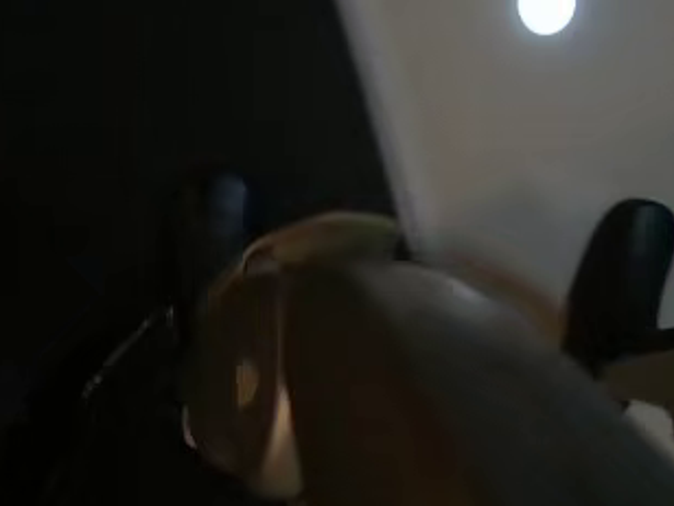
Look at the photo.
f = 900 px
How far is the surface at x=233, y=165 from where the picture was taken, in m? 0.630
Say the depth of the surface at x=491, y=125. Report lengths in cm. 65.2
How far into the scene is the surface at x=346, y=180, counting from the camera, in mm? 642
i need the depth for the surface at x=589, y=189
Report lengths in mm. 669
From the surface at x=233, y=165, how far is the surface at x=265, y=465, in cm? 39.0
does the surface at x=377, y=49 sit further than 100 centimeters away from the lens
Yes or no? No
